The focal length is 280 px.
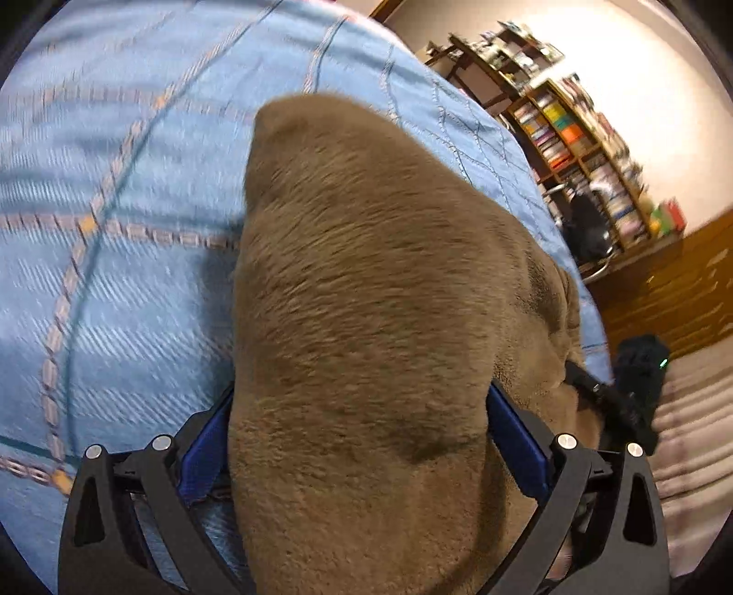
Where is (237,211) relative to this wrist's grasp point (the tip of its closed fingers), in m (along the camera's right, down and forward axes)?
(-0.074, -0.090, 0.020)

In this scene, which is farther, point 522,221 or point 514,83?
point 514,83

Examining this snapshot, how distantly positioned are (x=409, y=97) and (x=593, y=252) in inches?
64.27

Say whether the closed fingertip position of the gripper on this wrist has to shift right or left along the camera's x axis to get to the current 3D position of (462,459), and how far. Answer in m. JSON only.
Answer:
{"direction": "right", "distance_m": 0.036}

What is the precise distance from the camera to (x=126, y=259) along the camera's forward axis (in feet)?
0.337

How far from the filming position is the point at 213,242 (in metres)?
0.135

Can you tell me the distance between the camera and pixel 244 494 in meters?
0.065

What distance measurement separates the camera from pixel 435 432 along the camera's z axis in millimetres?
76

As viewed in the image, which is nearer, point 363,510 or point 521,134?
point 363,510

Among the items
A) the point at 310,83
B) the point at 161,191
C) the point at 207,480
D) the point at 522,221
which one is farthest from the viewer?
the point at 522,221

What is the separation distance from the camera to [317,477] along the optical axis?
2.61 inches

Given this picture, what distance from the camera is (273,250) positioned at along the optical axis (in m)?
0.079

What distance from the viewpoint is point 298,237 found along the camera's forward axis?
0.079 m

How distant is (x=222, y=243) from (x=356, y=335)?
0.106 m

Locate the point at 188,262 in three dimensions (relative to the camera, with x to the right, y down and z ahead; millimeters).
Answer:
(-88, -21, 123)

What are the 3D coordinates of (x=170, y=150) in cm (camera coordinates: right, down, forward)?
(-12.8, -10.2, 13.5)

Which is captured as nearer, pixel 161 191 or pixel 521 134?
pixel 161 191

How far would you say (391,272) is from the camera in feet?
0.252

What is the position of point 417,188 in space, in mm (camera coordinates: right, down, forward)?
(18, -37, 84)

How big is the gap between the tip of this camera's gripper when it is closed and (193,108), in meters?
0.236

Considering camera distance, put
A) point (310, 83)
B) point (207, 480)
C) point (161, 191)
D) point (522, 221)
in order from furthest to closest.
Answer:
point (522, 221) → point (310, 83) → point (161, 191) → point (207, 480)

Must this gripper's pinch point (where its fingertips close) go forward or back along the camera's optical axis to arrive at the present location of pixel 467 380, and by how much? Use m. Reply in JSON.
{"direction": "back", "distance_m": 0.052}

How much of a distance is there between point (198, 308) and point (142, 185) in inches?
3.46

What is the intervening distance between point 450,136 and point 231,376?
1.675 ft

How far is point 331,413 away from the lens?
0.071m

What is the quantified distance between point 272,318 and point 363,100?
0.361 metres

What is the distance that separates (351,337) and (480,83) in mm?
3514
